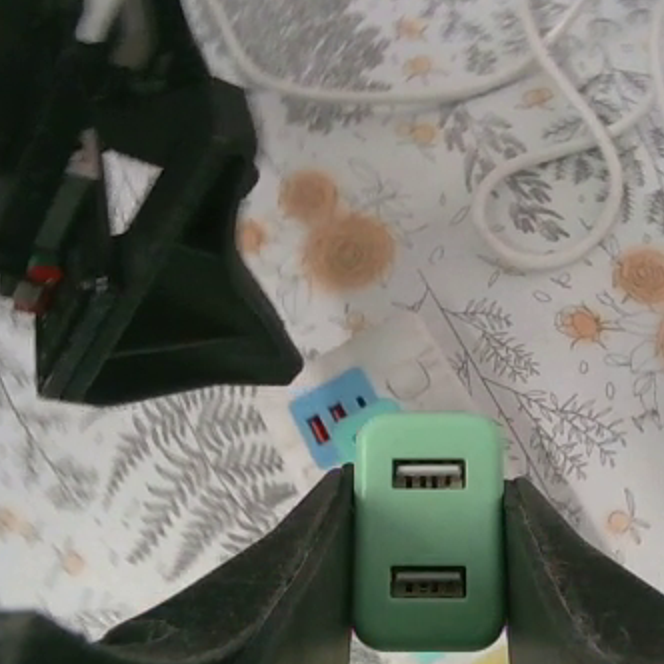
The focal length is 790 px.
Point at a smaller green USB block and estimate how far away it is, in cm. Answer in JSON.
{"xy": [429, 589], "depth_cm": 12.9}
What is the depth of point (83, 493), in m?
0.353
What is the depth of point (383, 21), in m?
0.445
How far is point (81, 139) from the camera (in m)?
0.192
